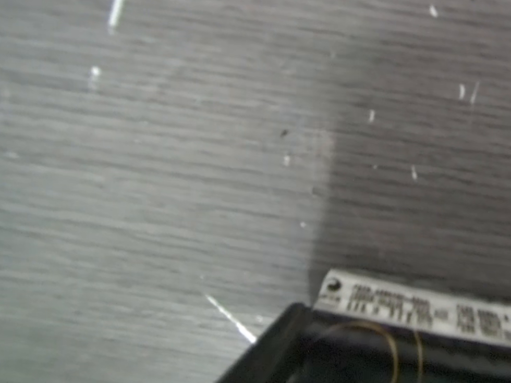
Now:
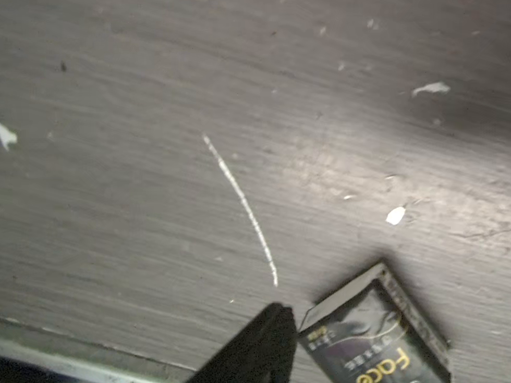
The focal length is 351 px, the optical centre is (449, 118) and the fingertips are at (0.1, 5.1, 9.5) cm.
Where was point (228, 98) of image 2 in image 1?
[232, 241]
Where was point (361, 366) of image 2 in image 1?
out of view
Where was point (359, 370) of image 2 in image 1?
out of view
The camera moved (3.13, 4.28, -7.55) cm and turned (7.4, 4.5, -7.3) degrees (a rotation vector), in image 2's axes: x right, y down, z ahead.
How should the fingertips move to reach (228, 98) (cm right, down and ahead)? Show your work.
Match in image 1: (232, 241)
Lens distortion: small
With the camera's turn undone = (232, 241) rotated by (-7.4, -4.5, 7.3) degrees = (160, 269)
Parallax in y = 269 - 98 = 171 px
Pixels from centre = 269 - 118 = 151 px
Depth = (focal length × move down - pixels from centre × move ahead) / parallax = (351 × 4.28 - 151 × (-7.55)) / 171 = (1502.28 - (-1140.05)) / 171 = 2642.33 / 171 = 15.5 cm
Right of the camera = (x - centre x) × depth / focal length = (228 - 449) × 15.5 / 351 = -9.8 cm
Down from the camera = (y - centre y) × depth / focal length = (98 - 118) × 15.5 / 351 = -0.9 cm
Offset = (right, down, depth) - fingertips = (-9.8, -0.9, 15.5) - (0.1, 5.1, 9.5) = (-9.9, -6.0, 6.0) cm
Between the fingers? no
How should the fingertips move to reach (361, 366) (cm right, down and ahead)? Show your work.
Match in image 1: out of view, so can't triangulate
Depth ≈ 15.8 cm
Right of the camera ≈ -4.0 cm
Down from the camera ≈ 10.4 cm
Offset = (right, down, depth) - fingertips = (-4.0, 10.4, 15.8) - (0.1, 5.1, 9.5) = (-4.1, 5.3, 6.3) cm
Between the fingers? no
